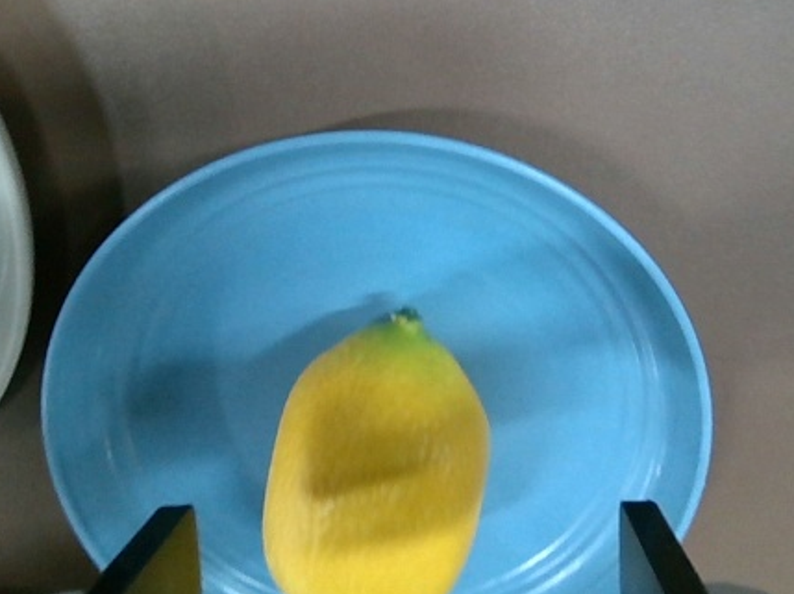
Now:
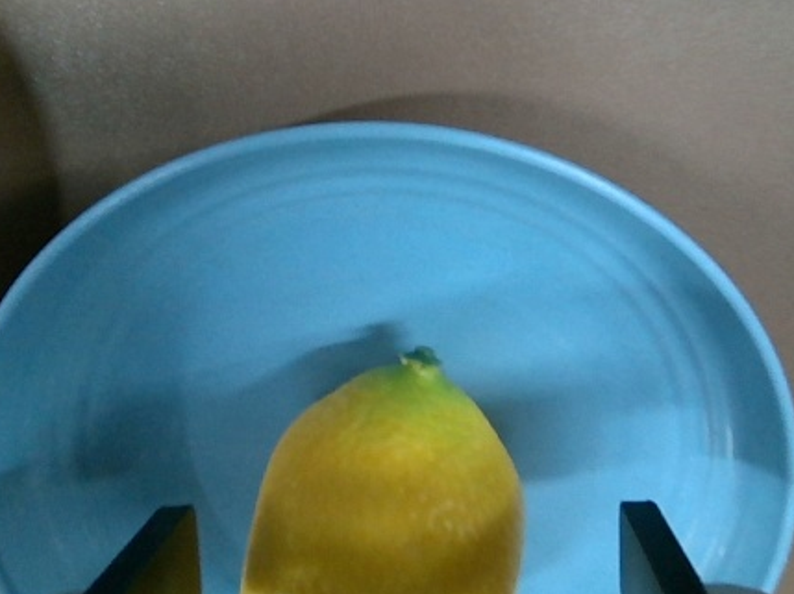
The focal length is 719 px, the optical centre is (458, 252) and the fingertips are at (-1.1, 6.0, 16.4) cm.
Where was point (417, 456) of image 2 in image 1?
[402, 386]
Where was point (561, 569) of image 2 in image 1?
[521, 505]
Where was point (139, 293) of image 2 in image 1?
[183, 271]
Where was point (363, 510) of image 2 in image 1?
[360, 426]
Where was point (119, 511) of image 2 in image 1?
[164, 449]
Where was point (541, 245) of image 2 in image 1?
[504, 228]
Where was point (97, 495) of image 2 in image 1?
[147, 435]
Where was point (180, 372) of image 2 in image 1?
[214, 334]
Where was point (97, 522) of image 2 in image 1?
[147, 458]
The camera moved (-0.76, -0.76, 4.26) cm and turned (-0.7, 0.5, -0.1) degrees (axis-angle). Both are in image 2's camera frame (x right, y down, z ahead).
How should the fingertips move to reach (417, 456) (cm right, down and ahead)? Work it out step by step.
Same point in image 1: (402, 386)
Lens distortion: small
Without the rotation = (402, 386) rotated by (0.7, -0.5, 0.1) degrees = (396, 377)
Shift in y = 377 - 456 = -79 px
Pixels from centre = 377 - 252 = 125 px
Depth = (focal length * move down - pixels from centre * move ahead) / shift = (719 * (-0.76) - 125 * 4.26) / (-79) = (-546.44 - 532.5) / (-79) = -1078.94 / (-79) = 13.7 cm
Right of the camera = (x - centre x) * depth / focal length = (417 - 458) * 13.7 / 719 = -0.8 cm
Down from the camera = (y - centre y) * depth / focal length = (456 - 252) * 13.7 / 719 = 3.9 cm
Offset = (right, down, depth) - fingertips = (-0.8, 3.9, 13.7) - (-1.1, 6.0, 16.4) = (0.3, -2.1, -2.7) cm
Between the fingers? no
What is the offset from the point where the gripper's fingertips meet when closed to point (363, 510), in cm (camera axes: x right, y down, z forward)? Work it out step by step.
Same point in image 1: (360, 426)
Lens distortion: small
Without the rotation = (360, 426) rotated by (0.7, -0.5, 0.1) degrees = (354, 417)
Shift in y = 417 - 510 = -93 px
Pixels from centre = 417 - 252 = 165 px
Depth = (focal length * move down - pixels from centre * move ahead) / shift = (719 * (-0.76) - 165 * 4.26) / (-93) = (-546.44 - 702.9) / (-93) = -1249.34 / (-93) = 13.4 cm
Right of the camera = (x - centre x) * depth / focal length = (363 - 458) * 13.4 / 719 = -1.8 cm
Down from the camera = (y - centre y) * depth / focal length = (510 - 252) * 13.4 / 719 = 4.8 cm
Offset = (right, down, depth) - fingertips = (-1.8, 4.8, 13.4) - (-1.1, 6.0, 16.4) = (-0.7, -1.2, -3.0) cm
Between the fingers? maybe
